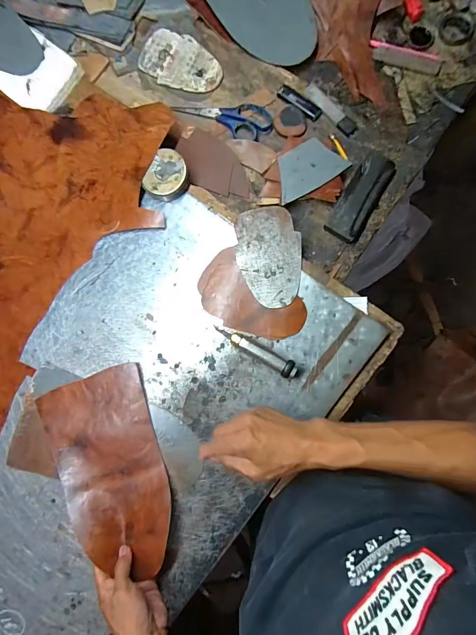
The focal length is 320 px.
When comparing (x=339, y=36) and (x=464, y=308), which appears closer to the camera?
(x=339, y=36)

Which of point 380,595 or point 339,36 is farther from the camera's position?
point 339,36

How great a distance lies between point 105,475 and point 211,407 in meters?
0.190

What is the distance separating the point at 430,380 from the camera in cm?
129.1

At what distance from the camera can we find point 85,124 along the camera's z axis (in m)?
0.537

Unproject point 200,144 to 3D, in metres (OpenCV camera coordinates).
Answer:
(-0.065, -0.299, 0.551)

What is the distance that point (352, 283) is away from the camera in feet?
4.488

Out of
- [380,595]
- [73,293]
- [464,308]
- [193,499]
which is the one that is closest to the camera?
[380,595]

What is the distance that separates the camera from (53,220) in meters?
0.534

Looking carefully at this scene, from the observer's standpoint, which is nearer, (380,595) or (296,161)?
(380,595)

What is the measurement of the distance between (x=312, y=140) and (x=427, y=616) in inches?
22.21

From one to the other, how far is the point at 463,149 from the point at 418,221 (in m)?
0.430

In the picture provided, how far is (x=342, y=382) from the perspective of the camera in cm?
46.3

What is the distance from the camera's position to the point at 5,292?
1.759 feet

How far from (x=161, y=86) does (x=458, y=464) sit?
0.710 m

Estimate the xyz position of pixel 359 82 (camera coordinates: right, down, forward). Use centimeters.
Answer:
(21.4, -41.7, 56.6)

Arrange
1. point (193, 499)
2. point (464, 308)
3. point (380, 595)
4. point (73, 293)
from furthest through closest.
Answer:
point (464, 308) → point (73, 293) → point (193, 499) → point (380, 595)

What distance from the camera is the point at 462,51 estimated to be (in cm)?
56.2

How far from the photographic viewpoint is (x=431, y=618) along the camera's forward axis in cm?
16.6

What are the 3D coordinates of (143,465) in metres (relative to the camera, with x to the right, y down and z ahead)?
(-0.143, 0.224, 0.484)

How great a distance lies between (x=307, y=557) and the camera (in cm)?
30.2

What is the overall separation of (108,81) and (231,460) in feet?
2.200

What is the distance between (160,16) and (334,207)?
0.470 meters
